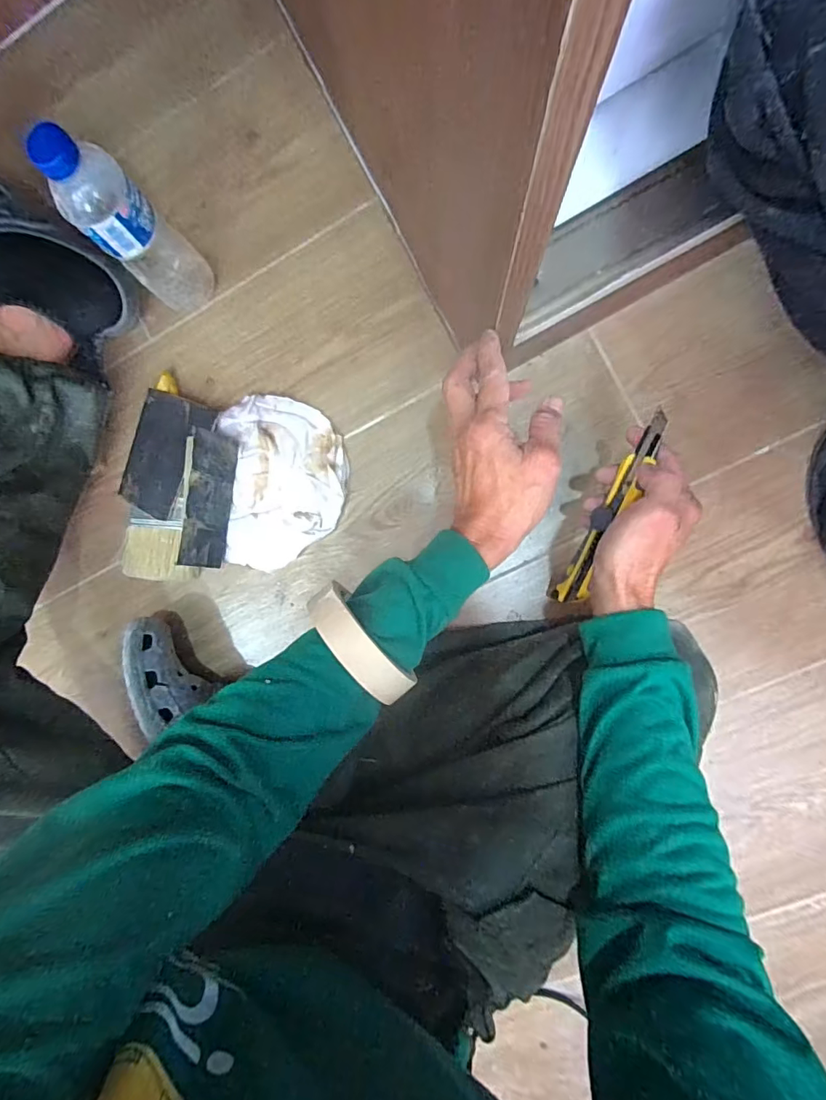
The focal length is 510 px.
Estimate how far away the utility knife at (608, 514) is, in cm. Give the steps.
Opposite edges: (663, 410), (561, 604)
True span across the view ≈ 18.3 cm
Apparent span = √((663 − 561)² + (604 − 410)²) = 219 px
Depth = focal length × true span ÷ apparent span = 510 × 18.3 ÷ 219 = 42.6 cm
